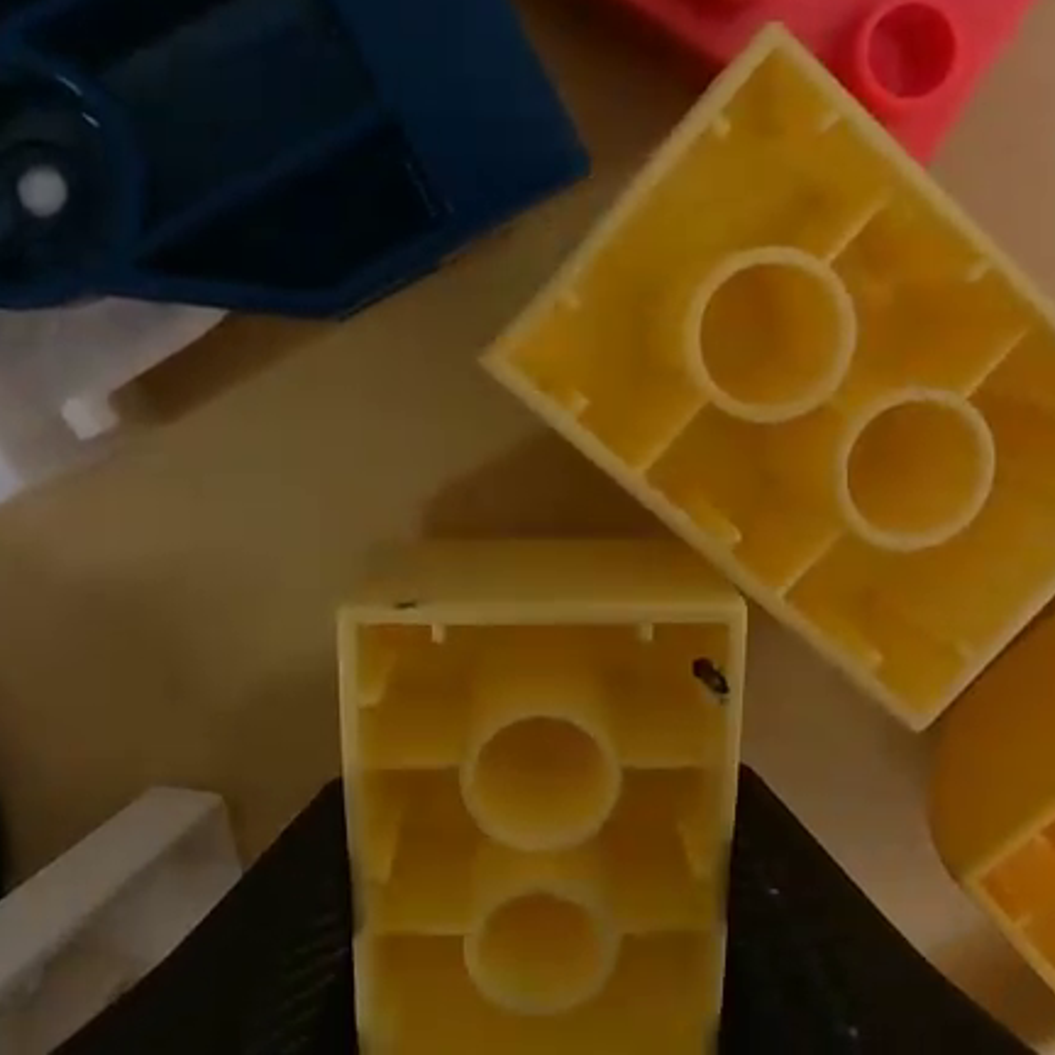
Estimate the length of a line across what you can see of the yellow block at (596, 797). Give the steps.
True size ~ 3.0 cm
Edges: (345, 797), (733, 797)
Size in the image = 733 - 345 = 388 px
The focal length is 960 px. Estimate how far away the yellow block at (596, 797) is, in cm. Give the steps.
Distance = focal length * true size / size in the image = 960 * 3.0 / 388 = 7.4 cm
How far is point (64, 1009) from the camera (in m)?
0.077
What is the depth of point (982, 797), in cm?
8.7
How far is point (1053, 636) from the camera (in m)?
0.095
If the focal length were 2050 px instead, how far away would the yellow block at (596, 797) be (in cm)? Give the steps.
Distance = focal length * true size / size in the image = 2050 * 3.0 / 388 = 15.9 cm
